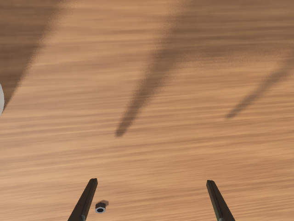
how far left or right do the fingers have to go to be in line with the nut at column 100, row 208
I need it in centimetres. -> Left 5.0 centimetres
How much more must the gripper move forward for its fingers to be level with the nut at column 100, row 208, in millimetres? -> 24 millimetres
